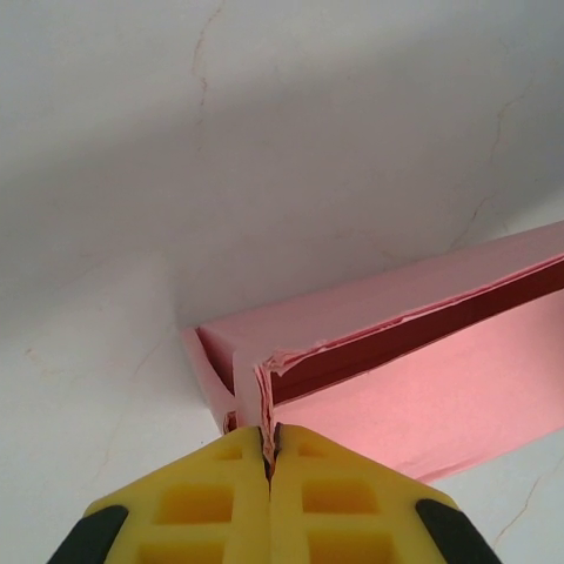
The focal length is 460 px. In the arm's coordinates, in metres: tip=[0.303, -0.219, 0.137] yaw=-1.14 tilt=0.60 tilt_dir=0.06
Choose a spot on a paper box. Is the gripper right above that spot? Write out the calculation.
Paper box: at (432, 364)
Going straight down, the gripper lands at: (212, 390)
Offset right in the image ≈ 0.046 m
Offset up in the image ≈ 0.015 m
Image right, in the arm's axes = (cos(yaw), sin(yaw)) = (cos(-1.14), sin(-1.14)) = (0.418, -0.909)
Image up, in the arm's axes = (-sin(yaw), cos(yaw)) = (0.909, 0.418)
Move = offset right × image right + offset up × image up = 0.046 × (0.418, -0.909) + 0.015 × (0.909, 0.418) = (0.033, -0.036) m
Goal = tip + move = (0.303, -0.219) + (0.033, -0.036) = (0.336, -0.255) m
Length of the move = √(0.033² + (-0.036)²) = 0.049 m
Lined up (within 0.02 m)? 0.049 ≥ 0.02, so no
